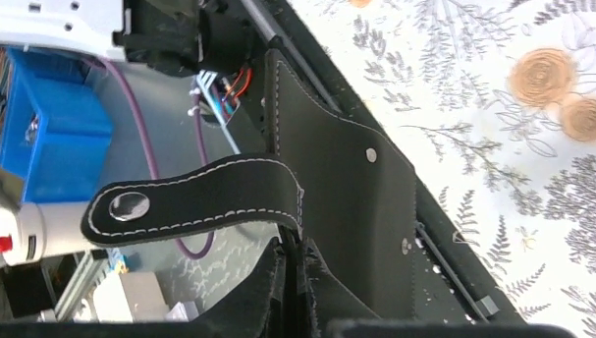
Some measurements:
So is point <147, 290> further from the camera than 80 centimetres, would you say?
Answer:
No
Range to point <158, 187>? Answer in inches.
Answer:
4.5 inches
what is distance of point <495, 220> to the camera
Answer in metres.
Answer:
0.317 metres
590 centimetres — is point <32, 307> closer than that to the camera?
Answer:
Yes
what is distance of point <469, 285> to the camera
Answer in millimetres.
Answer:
333 millimetres
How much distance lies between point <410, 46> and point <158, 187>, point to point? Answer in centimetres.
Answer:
30.1 centimetres
